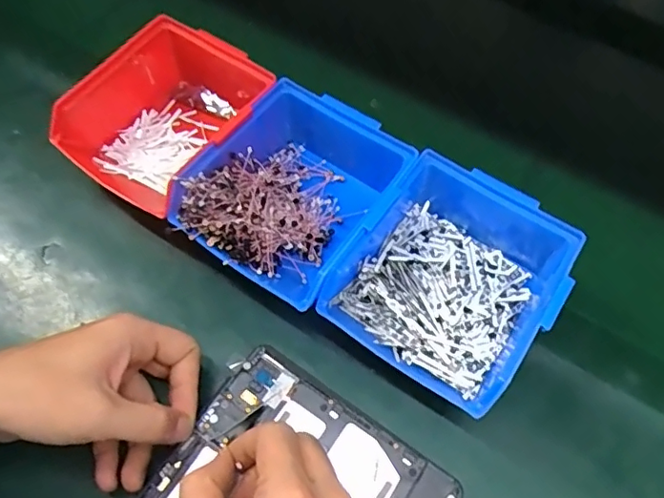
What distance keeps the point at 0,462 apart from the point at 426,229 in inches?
12.63

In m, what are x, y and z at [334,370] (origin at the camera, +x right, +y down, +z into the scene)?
(0.002, 0.083, 0.376)

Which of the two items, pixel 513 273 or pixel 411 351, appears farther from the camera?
pixel 513 273

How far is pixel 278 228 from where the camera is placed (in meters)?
0.389

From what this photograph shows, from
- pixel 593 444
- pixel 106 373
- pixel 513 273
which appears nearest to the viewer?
pixel 106 373

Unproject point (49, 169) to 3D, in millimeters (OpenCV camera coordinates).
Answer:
(-226, -64, 438)

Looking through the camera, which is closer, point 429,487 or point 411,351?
point 429,487

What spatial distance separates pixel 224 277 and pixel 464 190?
0.191m

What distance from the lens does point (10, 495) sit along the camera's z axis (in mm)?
339

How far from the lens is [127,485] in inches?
12.74

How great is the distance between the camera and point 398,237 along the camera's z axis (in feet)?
1.322

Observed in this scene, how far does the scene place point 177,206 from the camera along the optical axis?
1.241ft

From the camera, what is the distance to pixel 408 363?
35.0 cm

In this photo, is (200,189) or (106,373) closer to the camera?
(106,373)

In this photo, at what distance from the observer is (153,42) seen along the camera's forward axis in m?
0.438

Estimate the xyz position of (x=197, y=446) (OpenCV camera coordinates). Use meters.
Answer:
(-0.081, 0.119, 0.330)

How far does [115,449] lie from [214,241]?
14.2 cm

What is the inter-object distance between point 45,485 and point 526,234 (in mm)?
364

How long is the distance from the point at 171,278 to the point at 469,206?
232mm

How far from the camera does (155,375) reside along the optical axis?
14.11 inches

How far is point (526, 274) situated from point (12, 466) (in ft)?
1.201

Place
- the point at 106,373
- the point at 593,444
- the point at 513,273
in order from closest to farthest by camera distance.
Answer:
1. the point at 106,373
2. the point at 593,444
3. the point at 513,273

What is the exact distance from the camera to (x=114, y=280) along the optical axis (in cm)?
41.2
